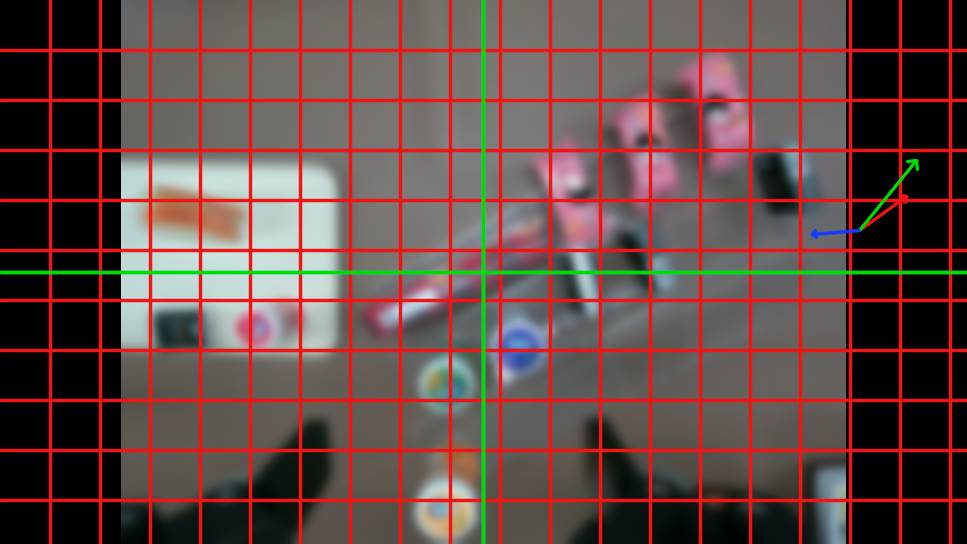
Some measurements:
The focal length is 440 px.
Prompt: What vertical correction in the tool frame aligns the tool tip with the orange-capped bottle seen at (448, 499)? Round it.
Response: 18 cm down

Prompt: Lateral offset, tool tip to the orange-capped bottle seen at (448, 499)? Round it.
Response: 3 cm left

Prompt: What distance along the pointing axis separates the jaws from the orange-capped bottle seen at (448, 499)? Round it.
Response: 21 cm

